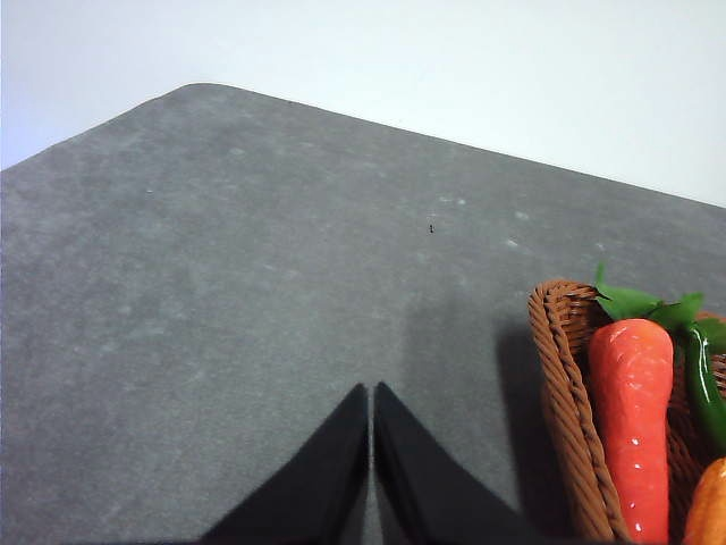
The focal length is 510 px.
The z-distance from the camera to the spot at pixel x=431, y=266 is 43.4 cm.
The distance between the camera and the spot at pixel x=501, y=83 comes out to 68.5 cm.
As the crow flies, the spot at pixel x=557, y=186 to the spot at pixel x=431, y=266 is 32.5 cm.
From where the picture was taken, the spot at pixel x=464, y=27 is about 65.4 cm away.
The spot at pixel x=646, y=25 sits 63.1 cm from the camera.
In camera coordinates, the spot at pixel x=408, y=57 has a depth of 67.9 cm.
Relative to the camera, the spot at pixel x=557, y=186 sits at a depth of 67.5 cm.
